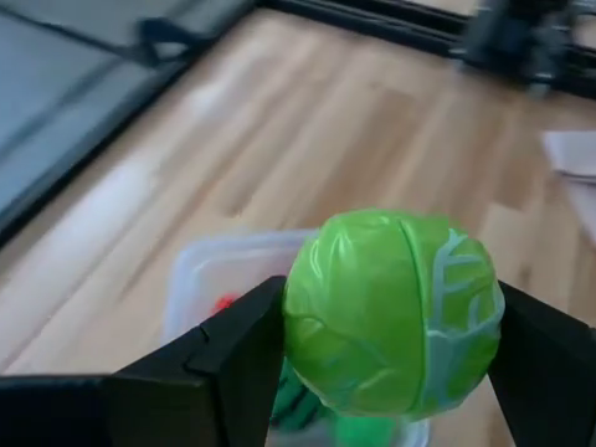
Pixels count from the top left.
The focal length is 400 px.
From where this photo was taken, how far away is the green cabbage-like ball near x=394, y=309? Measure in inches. 3.2in
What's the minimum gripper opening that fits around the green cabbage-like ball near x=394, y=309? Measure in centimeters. 4.8cm
